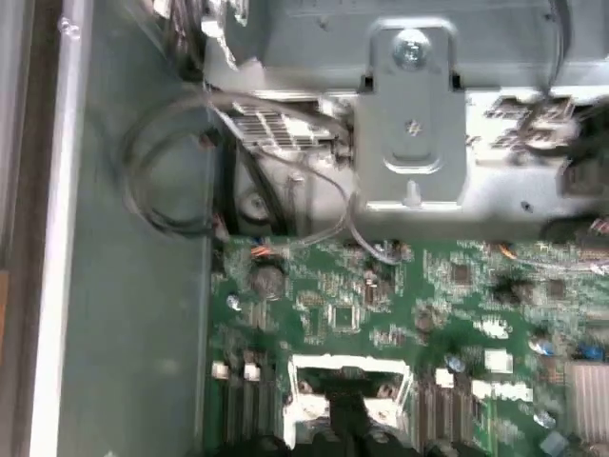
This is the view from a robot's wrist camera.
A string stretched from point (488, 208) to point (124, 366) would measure 23.5 cm.
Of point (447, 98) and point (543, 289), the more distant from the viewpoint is point (543, 289).
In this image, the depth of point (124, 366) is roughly 15.7 cm.
